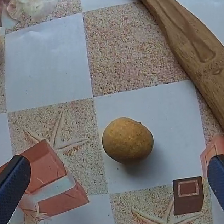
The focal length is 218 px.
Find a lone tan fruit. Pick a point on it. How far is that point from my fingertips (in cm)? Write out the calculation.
Where the fingertips would meet: pixel (120, 156), depth ≈ 12.9 cm
Lone tan fruit: pixel (127, 140), depth ≈ 11.1 cm
Ahead = object depth - fingertip depth = 11.1 - 12.9 = -1.8 cm
Right of the fingertips ≈ 0.4 cm
Down from the fingertips ≈ -1.3 cm
Total distance = sqrt(ahead^2 + right^2 + down^2) = sqrt((-1.8)^2 + 0.4^2 + (-1.3)^2) = 2.3 cm
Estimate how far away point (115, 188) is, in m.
0.13
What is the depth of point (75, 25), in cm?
14.9
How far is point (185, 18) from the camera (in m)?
0.13
